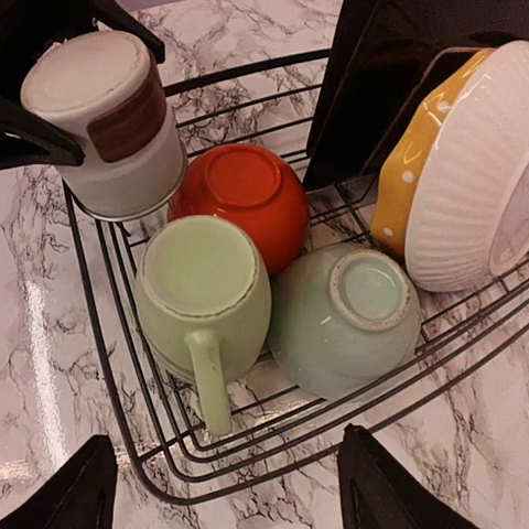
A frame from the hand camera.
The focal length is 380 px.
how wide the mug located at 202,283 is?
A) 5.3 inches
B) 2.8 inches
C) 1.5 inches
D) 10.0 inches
B
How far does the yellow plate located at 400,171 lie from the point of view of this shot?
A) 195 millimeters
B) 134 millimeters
A
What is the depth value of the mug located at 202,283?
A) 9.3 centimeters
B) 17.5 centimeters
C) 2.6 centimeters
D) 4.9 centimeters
B
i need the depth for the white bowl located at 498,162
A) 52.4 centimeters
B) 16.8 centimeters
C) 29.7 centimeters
B
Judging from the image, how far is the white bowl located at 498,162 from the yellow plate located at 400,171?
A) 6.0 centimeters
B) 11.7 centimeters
A
